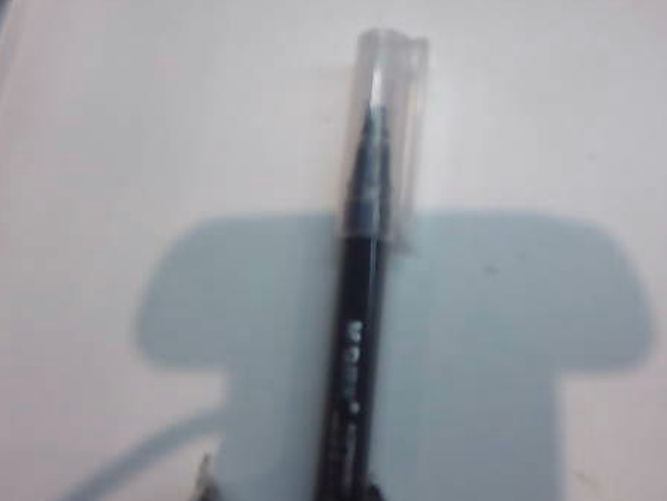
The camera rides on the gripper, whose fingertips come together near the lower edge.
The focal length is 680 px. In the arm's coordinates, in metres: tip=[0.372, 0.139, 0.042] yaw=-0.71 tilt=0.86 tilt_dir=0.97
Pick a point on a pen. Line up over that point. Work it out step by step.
Pen: at (391, 56)
Going straight down, the gripper lands at: (304, 493)
Gap right in the image: about 0.013 m
Gap up in the image: about 0.075 m
Image right, in the arm's axes = (cos(yaw), sin(yaw)) = (cos(-0.71), sin(-0.71)) = (0.758, -0.652)
Image up, in the arm's axes = (-sin(yaw), cos(yaw)) = (0.652, 0.758)
Move = gap right * image right + gap up * image up = 0.013 * (0.758, -0.652) + 0.075 * (0.652, 0.758) = (0.059, 0.048) m
Target = tip + move = (0.372, 0.139) + (0.059, 0.048) = (0.431, 0.187) m
Length of the move = sqrt(0.059^2 + 0.048^2) = 0.076 m
Lined up already (within 0.02 m)? 0.076 >= 0.02, so no
